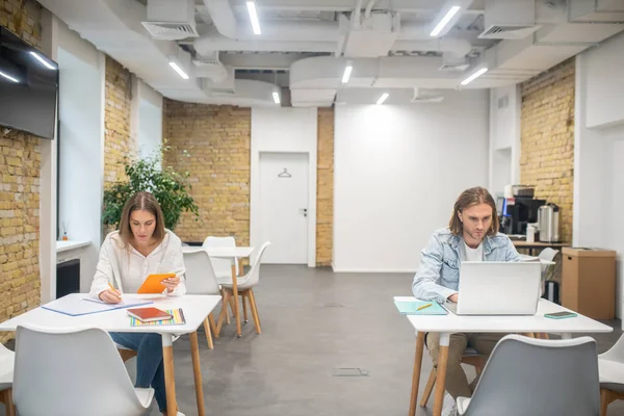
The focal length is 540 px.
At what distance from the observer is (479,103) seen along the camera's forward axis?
9.54m

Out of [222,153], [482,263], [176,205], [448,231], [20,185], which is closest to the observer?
[482,263]

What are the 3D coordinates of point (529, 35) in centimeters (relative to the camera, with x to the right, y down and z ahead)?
(243, -192, 597)

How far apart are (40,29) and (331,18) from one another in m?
3.38

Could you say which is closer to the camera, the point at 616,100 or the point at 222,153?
the point at 616,100

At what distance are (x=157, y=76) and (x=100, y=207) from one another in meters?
2.13

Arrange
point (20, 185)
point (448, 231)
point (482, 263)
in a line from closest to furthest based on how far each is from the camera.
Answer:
point (482, 263)
point (448, 231)
point (20, 185)

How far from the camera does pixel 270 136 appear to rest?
1009cm

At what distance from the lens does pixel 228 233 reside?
10078mm

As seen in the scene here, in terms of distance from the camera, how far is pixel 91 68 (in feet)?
21.0

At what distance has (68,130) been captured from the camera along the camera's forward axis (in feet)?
21.4

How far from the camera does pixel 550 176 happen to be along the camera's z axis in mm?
7355

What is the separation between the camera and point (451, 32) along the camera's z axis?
22.7 ft

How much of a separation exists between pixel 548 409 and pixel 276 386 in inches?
87.7

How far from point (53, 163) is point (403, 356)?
3738 millimetres

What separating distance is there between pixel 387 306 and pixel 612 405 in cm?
331

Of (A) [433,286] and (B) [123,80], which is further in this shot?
(B) [123,80]

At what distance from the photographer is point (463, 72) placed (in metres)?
7.63

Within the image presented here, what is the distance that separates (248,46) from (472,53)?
339 centimetres

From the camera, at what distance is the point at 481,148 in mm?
9578

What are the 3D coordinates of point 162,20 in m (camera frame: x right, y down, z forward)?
(-1.45, -1.82, 5.20)

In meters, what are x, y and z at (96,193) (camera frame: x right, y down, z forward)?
(-2.63, -0.17, 6.54)
